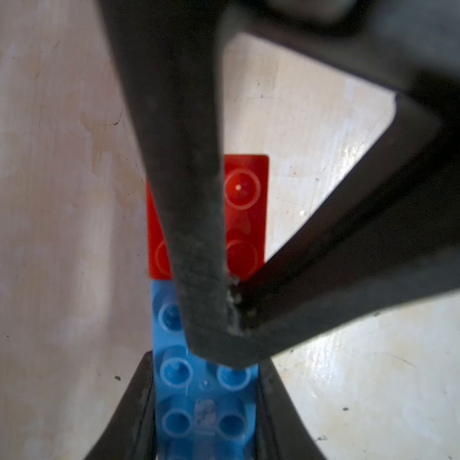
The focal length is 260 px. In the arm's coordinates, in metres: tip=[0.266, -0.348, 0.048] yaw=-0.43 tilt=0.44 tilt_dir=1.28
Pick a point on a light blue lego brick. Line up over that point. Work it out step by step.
Light blue lego brick: at (205, 398)
Going straight down, the gripper lands at: (200, 365)
Gap right in the image ≈ 0.003 m
Gap up in the image ≈ 0.003 m
Image right, in the arm's axes = (cos(yaw), sin(yaw)) = (cos(-0.43), sin(-0.43)) = (0.909, -0.417)
Image up, in the arm's axes = (-sin(yaw), cos(yaw)) = (0.417, 0.909)
Move = gap right · image right + gap up · image up = 0.003 · (0.909, -0.417) + 0.003 · (0.417, 0.909) = (0.004, 0.001) m
New position = tip + move = (0.266, -0.348) + (0.004, 0.001) = (0.270, -0.347) m
Length of the move = √(0.004² + 0.001²) = 0.004 m
Lined up to begin with (within 0.02 m)? 0.004 < 0.02, so yes
